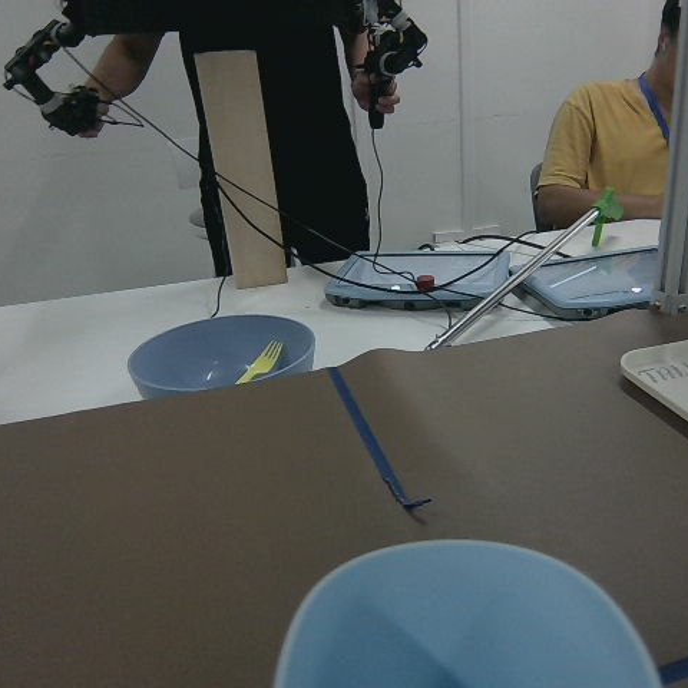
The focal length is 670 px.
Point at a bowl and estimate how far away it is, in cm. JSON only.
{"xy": [202, 354], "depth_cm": 77.6}
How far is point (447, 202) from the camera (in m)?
2.619
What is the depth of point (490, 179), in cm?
264.0
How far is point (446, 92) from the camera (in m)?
2.450
